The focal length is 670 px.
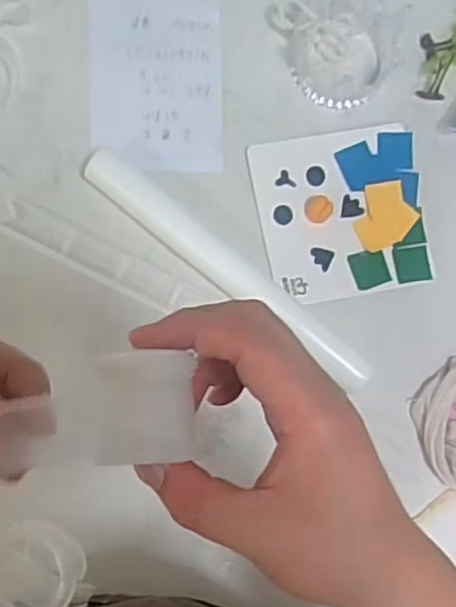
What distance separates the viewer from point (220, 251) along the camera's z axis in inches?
26.47

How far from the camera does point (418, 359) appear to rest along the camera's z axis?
2.227ft

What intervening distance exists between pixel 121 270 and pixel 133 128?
0.142 meters

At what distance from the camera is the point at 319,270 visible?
0.680m

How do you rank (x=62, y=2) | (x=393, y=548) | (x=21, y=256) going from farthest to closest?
(x=62, y=2)
(x=21, y=256)
(x=393, y=548)

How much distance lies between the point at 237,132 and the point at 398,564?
0.519m

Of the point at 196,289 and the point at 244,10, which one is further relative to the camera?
the point at 244,10

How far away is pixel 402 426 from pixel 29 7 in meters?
0.547

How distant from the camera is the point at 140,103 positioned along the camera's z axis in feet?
2.262

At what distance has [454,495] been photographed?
0.651 metres

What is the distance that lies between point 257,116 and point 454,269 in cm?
25.2

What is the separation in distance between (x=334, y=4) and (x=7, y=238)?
0.405 meters

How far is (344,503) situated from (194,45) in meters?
0.575

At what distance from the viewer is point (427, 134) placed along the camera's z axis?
28.71 inches

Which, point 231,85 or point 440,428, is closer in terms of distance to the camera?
point 440,428

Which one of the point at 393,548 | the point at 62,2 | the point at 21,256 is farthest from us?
the point at 62,2

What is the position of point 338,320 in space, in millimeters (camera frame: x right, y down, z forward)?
(109, 19, 670)

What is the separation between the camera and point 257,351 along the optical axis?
256mm

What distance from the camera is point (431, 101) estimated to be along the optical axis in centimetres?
73.7

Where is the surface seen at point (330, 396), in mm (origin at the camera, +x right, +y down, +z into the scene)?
(41, 38, 267)

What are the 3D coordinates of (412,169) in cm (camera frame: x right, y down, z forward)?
(18.8, -13.3, 71.7)

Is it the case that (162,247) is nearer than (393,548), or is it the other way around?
(393,548)

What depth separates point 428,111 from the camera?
0.735 meters
